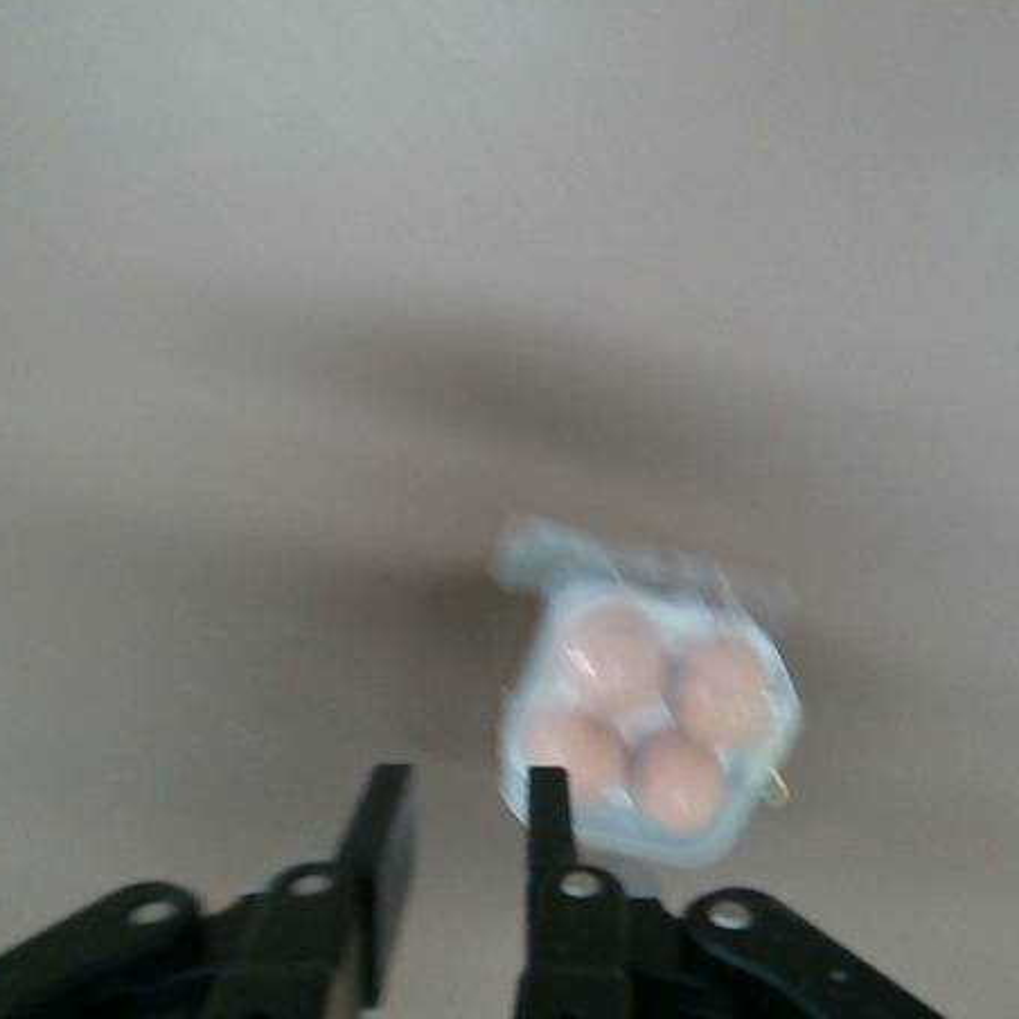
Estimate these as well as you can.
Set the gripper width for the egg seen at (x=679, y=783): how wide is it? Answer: 41 mm
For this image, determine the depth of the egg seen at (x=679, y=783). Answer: 355 mm
